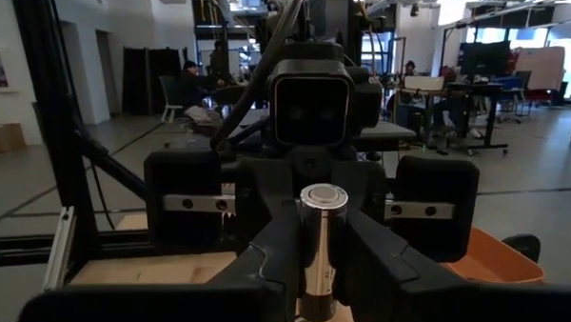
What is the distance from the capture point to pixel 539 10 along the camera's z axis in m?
5.246

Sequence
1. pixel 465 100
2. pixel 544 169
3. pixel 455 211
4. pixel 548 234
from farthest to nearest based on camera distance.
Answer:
pixel 465 100 > pixel 544 169 > pixel 548 234 > pixel 455 211

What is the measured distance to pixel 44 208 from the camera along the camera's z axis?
265.6cm

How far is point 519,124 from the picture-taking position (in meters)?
5.581

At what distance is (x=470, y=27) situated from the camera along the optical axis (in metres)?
5.356

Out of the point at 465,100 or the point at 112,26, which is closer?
the point at 465,100

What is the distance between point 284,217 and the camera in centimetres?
9.3

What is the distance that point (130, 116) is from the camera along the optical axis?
5663 millimetres

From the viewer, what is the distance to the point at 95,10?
17.087 feet

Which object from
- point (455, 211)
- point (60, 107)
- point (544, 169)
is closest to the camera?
point (455, 211)

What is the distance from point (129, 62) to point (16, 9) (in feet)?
18.465

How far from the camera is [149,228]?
178 mm

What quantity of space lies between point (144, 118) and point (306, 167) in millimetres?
5928

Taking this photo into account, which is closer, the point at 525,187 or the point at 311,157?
the point at 311,157

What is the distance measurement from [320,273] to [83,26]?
6.357 metres

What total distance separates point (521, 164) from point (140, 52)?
5932 mm

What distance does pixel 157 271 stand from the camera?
52.0 centimetres

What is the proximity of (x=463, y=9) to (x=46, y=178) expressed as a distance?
667.5 cm

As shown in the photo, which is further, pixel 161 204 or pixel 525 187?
pixel 525 187

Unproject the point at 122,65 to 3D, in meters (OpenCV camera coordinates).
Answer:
(-2.890, -1.689, 5.476)

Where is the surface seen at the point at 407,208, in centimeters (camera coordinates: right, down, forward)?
(6.9, 2.7, 17.5)

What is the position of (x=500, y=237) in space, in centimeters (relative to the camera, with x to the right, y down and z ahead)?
(152.8, 54.7, 216.5)

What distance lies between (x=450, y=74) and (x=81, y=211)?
480.8cm
